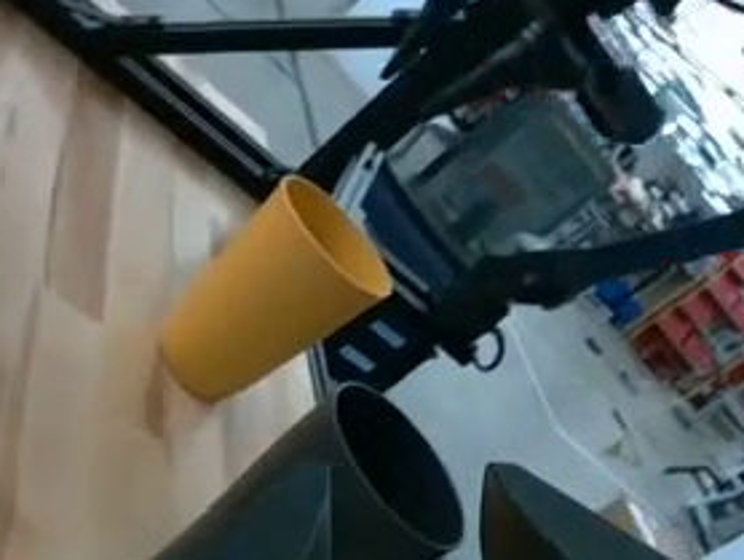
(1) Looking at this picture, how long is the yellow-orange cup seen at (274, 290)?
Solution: 13.7 cm
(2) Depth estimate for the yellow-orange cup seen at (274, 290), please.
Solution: 46.8 cm
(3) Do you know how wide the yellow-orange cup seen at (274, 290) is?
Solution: 7.6 cm
